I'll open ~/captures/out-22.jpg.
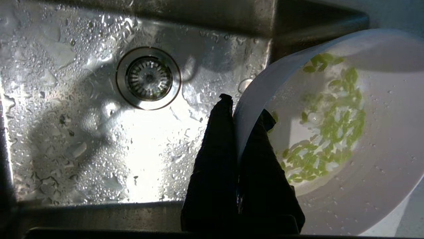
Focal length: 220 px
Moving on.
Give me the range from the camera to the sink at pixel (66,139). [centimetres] 40.3
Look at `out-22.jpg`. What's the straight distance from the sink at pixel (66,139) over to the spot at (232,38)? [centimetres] 36.8
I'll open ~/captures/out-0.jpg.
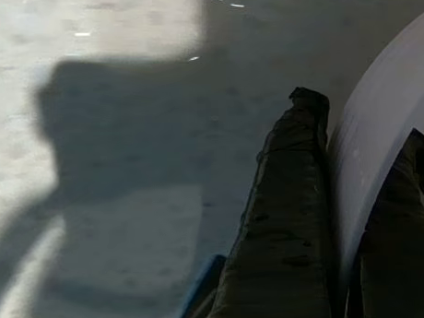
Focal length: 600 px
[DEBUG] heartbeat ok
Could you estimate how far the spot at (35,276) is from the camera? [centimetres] 16.6
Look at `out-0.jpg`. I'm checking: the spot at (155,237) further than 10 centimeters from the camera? yes
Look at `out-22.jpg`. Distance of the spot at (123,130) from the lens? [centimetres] 42.0
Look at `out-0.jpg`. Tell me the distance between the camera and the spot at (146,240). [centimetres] 16.5
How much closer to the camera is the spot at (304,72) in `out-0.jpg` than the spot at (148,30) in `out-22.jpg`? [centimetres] 22.5
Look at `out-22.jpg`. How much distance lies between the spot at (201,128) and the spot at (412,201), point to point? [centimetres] 37.5
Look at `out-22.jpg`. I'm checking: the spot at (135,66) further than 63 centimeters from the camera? no
